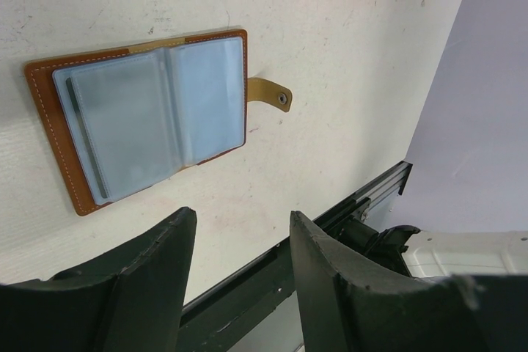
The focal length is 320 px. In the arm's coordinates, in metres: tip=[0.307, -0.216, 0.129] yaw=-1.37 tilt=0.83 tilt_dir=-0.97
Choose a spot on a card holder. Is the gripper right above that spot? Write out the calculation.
Card holder: at (142, 103)
Going straight down, the gripper lands at: (129, 139)
Error right in the picture: about 0.015 m
Error up in the picture: about 0.022 m
Picture right, in the arm's axes = (cos(yaw), sin(yaw)) = (cos(-1.37), sin(-1.37)) = (0.199, -0.980)
Picture up, in the arm's axes = (-sin(yaw), cos(yaw)) = (0.980, 0.199)
Move = error right * picture right + error up * picture up = 0.015 * (0.199, -0.980) + 0.022 * (0.980, 0.199) = (0.025, -0.010) m
Goal = tip + move = (0.307, -0.216) + (0.025, -0.010) = (0.332, -0.226) m
Length of the move = sqrt(0.025^2 + (-0.010)^2) = 0.027 m
Lined up (within 0.02 m)? 0.027 >= 0.02, so no
